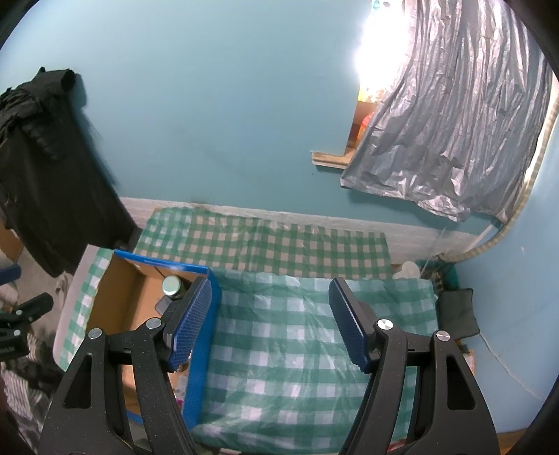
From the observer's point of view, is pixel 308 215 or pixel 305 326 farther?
pixel 308 215

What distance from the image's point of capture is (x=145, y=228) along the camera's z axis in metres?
0.922

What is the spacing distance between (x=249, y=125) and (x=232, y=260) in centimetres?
51.8

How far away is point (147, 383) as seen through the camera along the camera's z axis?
4.4cm

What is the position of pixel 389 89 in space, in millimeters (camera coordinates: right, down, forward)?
(312, -359, 419)

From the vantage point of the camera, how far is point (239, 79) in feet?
1.623

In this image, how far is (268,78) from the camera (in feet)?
1.594

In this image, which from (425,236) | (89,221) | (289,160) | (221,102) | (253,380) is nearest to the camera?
(253,380)

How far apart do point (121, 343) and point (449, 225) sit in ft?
4.067

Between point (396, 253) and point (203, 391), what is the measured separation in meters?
1.132

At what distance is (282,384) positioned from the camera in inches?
12.72

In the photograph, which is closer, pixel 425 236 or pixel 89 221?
pixel 89 221

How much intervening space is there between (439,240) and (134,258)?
1333 mm

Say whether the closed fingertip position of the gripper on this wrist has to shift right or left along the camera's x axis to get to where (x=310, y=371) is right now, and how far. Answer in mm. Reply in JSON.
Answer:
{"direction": "right", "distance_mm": 74}

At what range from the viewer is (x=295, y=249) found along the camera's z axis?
883 millimetres

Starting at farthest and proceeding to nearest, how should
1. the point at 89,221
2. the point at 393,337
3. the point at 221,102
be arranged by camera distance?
the point at 89,221 > the point at 221,102 > the point at 393,337

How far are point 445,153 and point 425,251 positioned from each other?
2.406 feet

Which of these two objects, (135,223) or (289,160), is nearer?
(289,160)

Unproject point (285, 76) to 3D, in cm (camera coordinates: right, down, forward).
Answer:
(4.1, -40.1, 47.4)

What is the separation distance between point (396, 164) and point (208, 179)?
70.0 cm

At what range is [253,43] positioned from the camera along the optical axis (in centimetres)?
40.4

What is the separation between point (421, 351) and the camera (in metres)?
0.060

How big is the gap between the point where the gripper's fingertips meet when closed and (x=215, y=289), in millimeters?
295

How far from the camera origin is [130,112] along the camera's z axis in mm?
582

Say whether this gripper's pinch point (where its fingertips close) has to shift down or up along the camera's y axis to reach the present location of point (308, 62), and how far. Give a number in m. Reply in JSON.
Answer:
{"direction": "up", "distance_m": 0.458}

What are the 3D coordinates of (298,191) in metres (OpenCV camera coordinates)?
(0.108, -0.133, 0.824)

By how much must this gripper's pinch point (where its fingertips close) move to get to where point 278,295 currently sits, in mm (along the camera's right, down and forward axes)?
(15, 108, 305)
